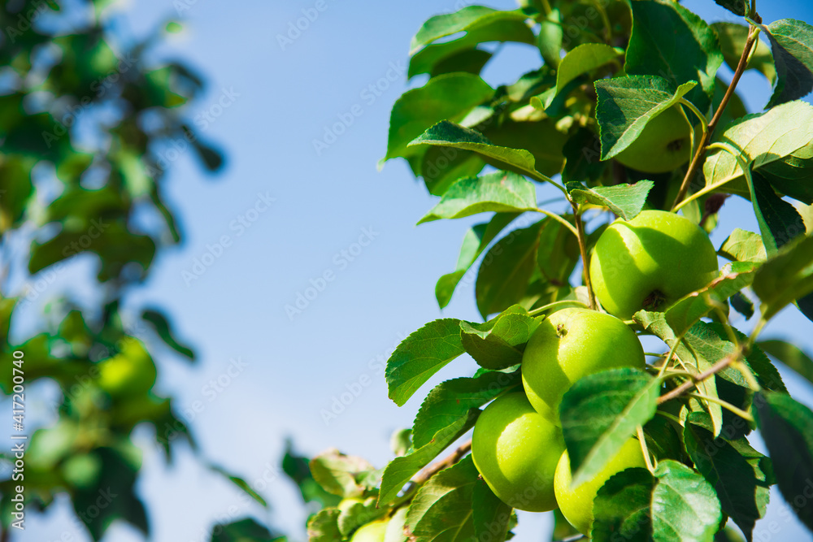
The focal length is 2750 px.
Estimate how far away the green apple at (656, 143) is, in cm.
151.6
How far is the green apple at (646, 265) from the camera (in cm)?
142.6
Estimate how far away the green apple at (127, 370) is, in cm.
356.7
